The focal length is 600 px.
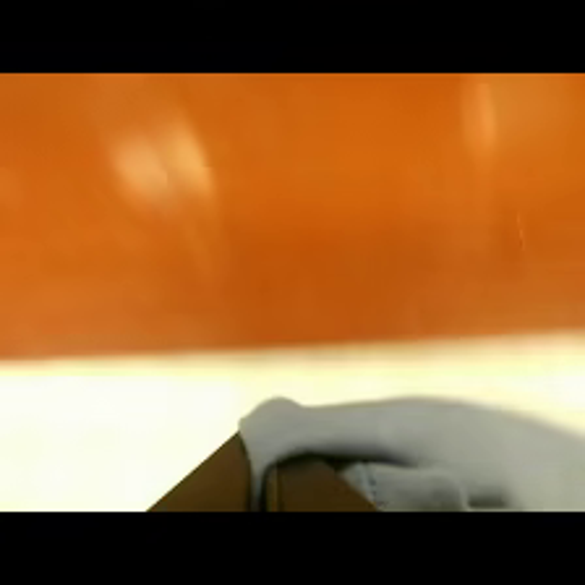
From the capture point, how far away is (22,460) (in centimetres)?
58.6

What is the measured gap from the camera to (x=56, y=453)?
0.578 metres

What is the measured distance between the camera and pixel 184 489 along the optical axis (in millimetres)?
143

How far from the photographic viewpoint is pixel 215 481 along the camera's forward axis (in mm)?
148

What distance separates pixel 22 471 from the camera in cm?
58.0

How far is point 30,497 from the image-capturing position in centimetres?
56.7

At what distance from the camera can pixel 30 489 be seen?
0.571 m

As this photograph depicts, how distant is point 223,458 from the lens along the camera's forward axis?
0.527 ft

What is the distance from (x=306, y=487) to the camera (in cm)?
14.5
